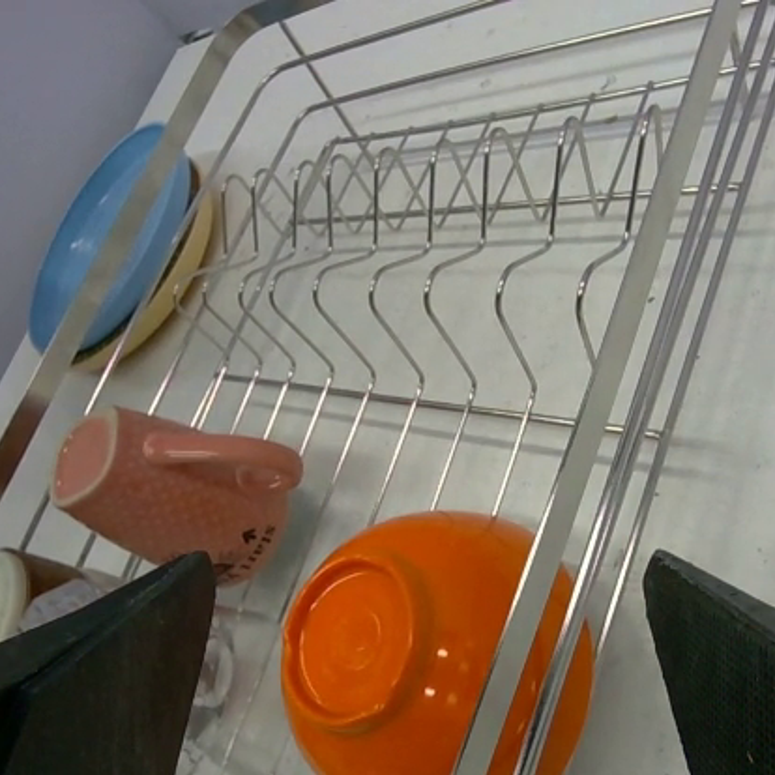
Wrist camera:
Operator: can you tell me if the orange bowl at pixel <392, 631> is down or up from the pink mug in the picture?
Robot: Down
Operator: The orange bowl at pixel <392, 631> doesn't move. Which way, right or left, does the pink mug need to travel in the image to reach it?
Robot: Right
